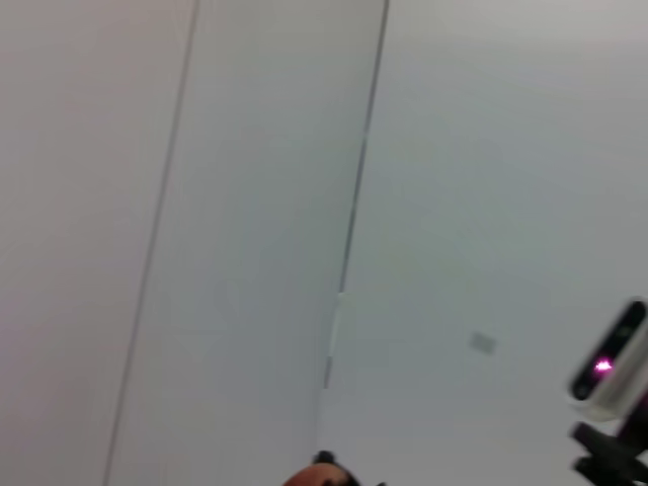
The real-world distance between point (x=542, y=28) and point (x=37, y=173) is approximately 67.4cm.
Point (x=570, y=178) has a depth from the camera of 77.3cm.
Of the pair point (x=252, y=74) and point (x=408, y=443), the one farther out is point (x=408, y=443).
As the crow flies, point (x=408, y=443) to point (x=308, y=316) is 21.2cm.
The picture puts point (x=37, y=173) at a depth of 39.3cm.
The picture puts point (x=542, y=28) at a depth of 81.4cm.
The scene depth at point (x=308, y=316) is 78.8cm.
